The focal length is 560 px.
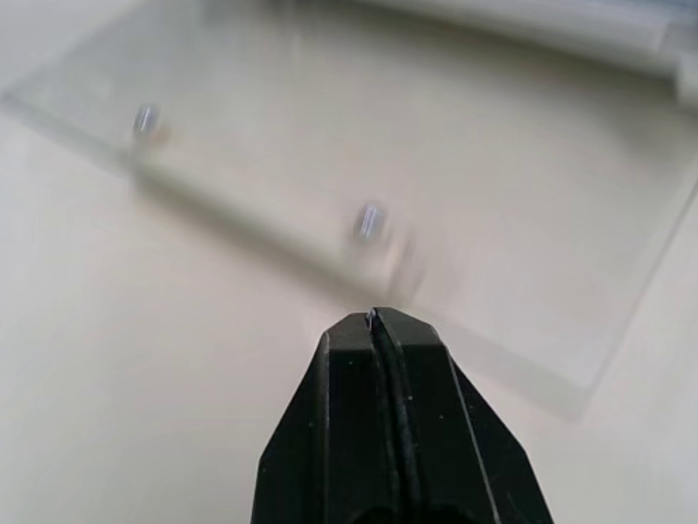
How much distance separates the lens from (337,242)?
0.599 feet

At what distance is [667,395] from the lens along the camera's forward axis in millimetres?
136

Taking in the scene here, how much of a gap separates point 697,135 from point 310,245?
5.14 inches

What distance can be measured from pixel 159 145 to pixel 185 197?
3.1 cm

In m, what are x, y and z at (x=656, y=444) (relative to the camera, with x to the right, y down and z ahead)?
(0.073, 0.043, 0.130)

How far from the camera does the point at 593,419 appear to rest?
0.443 feet

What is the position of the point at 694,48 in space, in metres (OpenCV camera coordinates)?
(0.111, -0.069, 0.181)

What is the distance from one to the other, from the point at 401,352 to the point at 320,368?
0.011 m

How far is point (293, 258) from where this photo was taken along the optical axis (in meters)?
0.184

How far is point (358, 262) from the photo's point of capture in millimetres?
176

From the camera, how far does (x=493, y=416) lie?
67 millimetres

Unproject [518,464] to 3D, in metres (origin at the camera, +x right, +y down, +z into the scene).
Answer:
(0.019, 0.023, 0.062)

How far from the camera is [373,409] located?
66 millimetres

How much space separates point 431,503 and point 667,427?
0.104 metres

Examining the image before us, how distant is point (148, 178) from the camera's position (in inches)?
8.86

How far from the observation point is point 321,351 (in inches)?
3.00

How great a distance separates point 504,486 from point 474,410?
11 millimetres
